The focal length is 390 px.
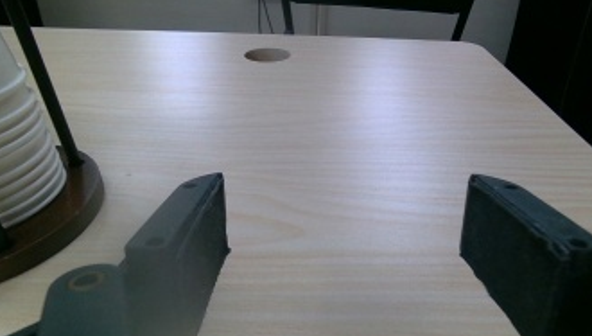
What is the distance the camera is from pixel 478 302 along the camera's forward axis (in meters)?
0.152

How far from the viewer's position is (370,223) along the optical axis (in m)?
0.193

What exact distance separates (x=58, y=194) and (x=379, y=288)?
0.530 ft

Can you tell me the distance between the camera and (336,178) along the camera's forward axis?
0.227 m

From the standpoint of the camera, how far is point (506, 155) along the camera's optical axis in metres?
0.247

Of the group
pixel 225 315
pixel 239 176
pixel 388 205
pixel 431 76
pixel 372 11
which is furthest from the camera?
pixel 372 11

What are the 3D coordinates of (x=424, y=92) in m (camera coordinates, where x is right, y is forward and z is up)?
(0.112, 0.336, 0.065)

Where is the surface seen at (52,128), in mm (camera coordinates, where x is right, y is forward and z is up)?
(-171, 281, 28)

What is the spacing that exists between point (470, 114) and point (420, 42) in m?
0.198

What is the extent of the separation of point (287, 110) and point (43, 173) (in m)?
0.170

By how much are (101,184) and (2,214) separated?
47 mm

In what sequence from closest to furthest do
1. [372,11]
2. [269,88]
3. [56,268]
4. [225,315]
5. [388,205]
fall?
1. [225,315]
2. [56,268]
3. [388,205]
4. [269,88]
5. [372,11]

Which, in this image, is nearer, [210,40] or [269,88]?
[269,88]

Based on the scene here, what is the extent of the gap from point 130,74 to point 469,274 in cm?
33.7

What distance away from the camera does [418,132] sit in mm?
275

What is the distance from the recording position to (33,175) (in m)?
0.181

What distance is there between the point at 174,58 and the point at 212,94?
108 millimetres

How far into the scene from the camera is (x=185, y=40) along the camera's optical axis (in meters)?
0.467

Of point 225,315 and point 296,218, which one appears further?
point 296,218

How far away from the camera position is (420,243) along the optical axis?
0.181m

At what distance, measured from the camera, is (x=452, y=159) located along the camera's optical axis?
24.5 cm

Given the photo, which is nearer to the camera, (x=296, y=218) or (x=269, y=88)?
(x=296, y=218)

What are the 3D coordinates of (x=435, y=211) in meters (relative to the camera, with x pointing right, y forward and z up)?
(0.073, 0.200, -0.022)
